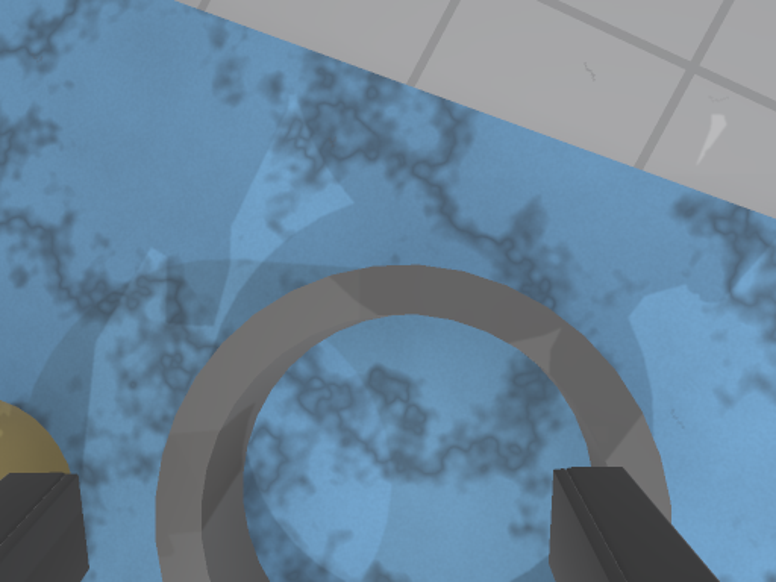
the roll of tape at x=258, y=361 separation from fingertips - 0.04 metres
the surface at x=353, y=82 gripper-relative location - right: 0.00 metres, up: 0.07 metres and forward: 0.07 metres
Gripper-view vertical move to the surface at x=619, y=144 - up
Wrist camera up/down from the gripper's centerline toward the surface at x=346, y=137 - up
the surface at x=619, y=144 left/right of gripper - right
tool tip to the surface at x=346, y=137 along axis - 0.07 metres
axial distance tip to the surface at x=619, y=144 - 0.06 metres
